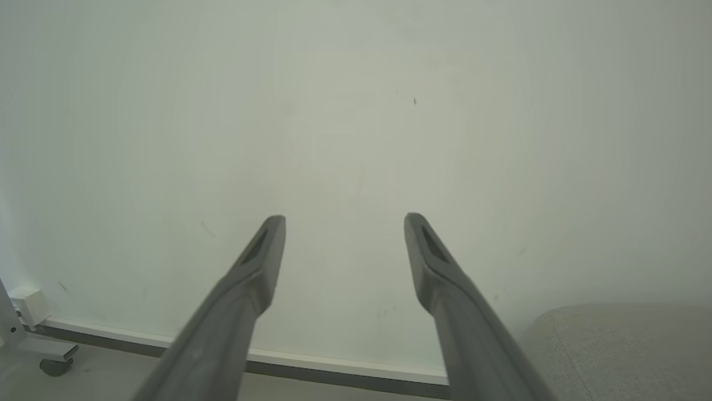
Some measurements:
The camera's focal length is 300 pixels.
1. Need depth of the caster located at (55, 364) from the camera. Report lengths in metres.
Depth: 0.633 metres.
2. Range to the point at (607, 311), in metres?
0.352 metres from the camera.
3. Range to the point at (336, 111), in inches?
Around 18.3 inches.
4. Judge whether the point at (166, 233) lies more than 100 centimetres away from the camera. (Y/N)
N
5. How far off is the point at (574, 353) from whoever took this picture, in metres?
Roughly 0.307 metres.
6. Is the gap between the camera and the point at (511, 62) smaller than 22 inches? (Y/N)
Y
